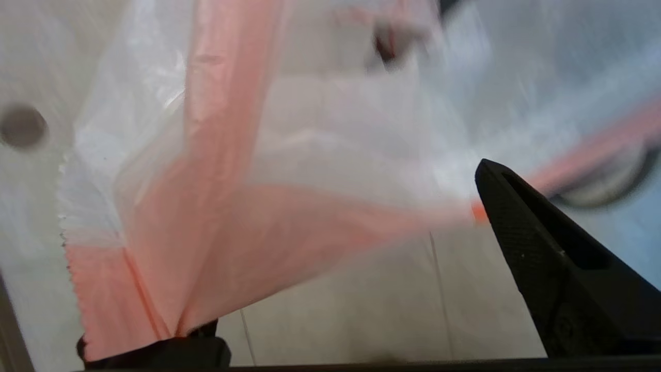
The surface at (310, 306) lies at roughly 51.0 centimetres from the camera.
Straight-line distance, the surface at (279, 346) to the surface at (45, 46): 52.2 centimetres.
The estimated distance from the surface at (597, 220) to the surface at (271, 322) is 54.6 centimetres.
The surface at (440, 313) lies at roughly 53.1 centimetres from the camera.
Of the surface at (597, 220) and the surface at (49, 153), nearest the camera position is the surface at (49, 153).
